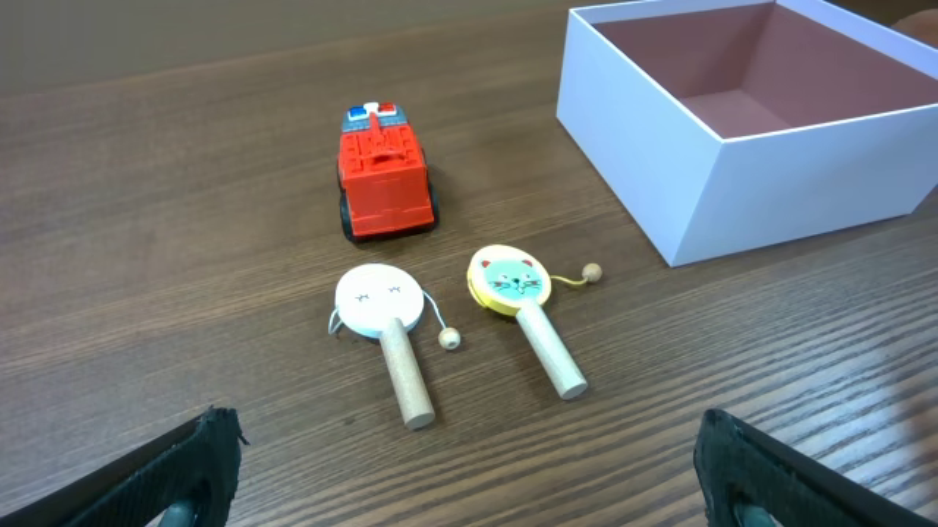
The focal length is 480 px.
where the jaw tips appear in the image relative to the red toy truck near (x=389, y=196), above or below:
below
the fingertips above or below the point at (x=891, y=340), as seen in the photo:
below
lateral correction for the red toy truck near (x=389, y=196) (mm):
left by 47
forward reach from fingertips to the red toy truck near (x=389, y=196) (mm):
197
